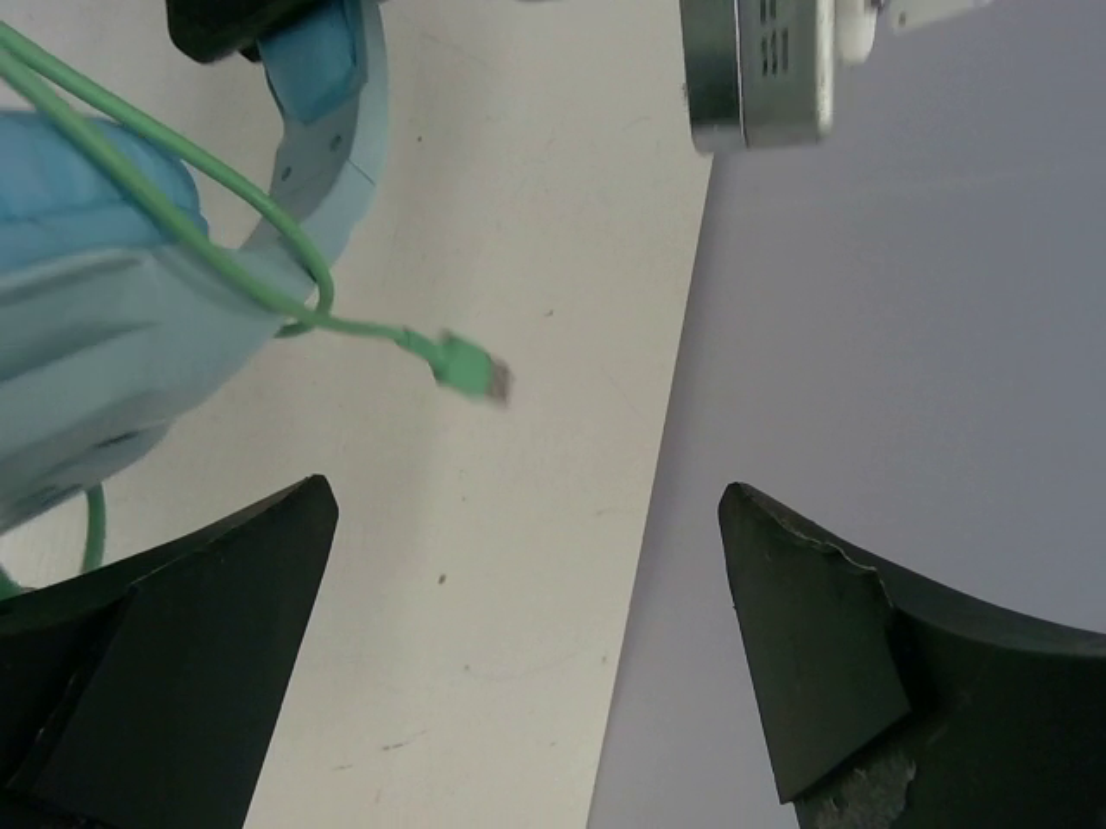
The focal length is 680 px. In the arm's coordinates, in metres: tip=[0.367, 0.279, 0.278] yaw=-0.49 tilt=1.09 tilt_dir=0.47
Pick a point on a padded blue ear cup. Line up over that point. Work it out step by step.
Padded blue ear cup: pixel (63, 208)
Going straight down, the gripper lands at: (145, 428)
Gap right in the picture ~ -0.079 m
Gap up in the picture ~ 0.052 m
Picture right, in the arm's axes = (cos(yaw), sin(yaw)) = (cos(-0.49), sin(-0.49)) = (0.882, -0.471)
Picture up, in the arm's axes = (-sin(yaw), cos(yaw)) = (0.471, 0.882)
Move = gap right * picture right + gap up * picture up = -0.079 * (0.882, -0.471) + 0.052 * (0.471, 0.882) = (-0.045, 0.083) m
Goal = tip + move = (0.367, 0.279) + (-0.045, 0.083) = (0.322, 0.362) m
Length of the move = sqrt((-0.045)**2 + 0.083**2) = 0.094 m
Lined up before moving (within 0.02 m)? 0.094 >= 0.02, so no
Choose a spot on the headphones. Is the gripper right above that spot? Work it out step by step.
Headphones: pixel (128, 318)
Going straight down, the gripper lands at: (145, 428)
Gap right in the picture ~ -0.071 m
Gap up in the picture ~ 0.036 m
Picture right, in the arm's axes = (cos(yaw), sin(yaw)) = (cos(-0.49), sin(-0.49)) = (0.882, -0.471)
Picture up, in the arm's axes = (-sin(yaw), cos(yaw)) = (0.471, 0.882)
Move = gap right * picture right + gap up * picture up = -0.071 * (0.882, -0.471) + 0.036 * (0.471, 0.882) = (-0.046, 0.065) m
Goal = tip + move = (0.367, 0.279) + (-0.046, 0.065) = (0.321, 0.344) m
Length of the move = sqrt((-0.046)**2 + 0.065**2) = 0.080 m
Lined up (within 0.02 m)? 0.080 >= 0.02, so no
